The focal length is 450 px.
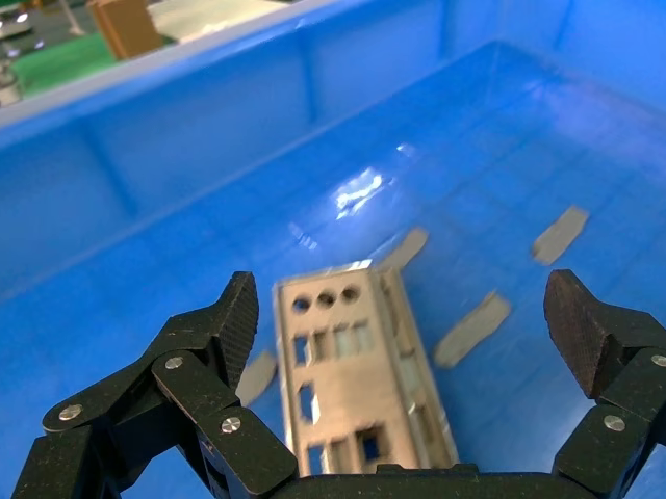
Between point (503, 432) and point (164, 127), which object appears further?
point (164, 127)

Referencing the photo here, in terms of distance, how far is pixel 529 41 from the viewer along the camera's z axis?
0.34m

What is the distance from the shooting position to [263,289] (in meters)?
0.23

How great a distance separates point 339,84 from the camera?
0.955 ft

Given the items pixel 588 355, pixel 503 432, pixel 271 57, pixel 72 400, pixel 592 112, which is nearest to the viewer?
pixel 72 400

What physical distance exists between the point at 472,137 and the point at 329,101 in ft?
0.32

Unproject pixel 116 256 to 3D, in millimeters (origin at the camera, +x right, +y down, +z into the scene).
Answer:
(-114, 4, 247)

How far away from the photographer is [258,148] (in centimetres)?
28.0

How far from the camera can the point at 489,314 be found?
0.20m

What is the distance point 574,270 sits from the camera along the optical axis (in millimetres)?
215

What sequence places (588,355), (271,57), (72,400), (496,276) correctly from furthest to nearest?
(271,57) > (496,276) > (588,355) > (72,400)

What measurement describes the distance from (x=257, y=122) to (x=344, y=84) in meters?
0.07

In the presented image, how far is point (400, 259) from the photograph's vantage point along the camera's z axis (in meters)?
0.23

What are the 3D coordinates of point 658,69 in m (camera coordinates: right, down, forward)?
(0.211, -0.118, 0.277)

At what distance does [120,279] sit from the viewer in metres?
0.24

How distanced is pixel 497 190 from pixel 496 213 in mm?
19

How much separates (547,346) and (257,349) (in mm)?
128

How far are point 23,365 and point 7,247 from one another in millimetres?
56

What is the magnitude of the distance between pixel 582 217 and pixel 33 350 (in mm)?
279

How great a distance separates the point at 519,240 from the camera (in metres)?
0.23

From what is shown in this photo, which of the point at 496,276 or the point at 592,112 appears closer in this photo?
the point at 496,276

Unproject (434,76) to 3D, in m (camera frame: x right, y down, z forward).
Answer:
(0.077, -0.131, 0.337)

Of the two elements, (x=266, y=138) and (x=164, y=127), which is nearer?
(x=164, y=127)
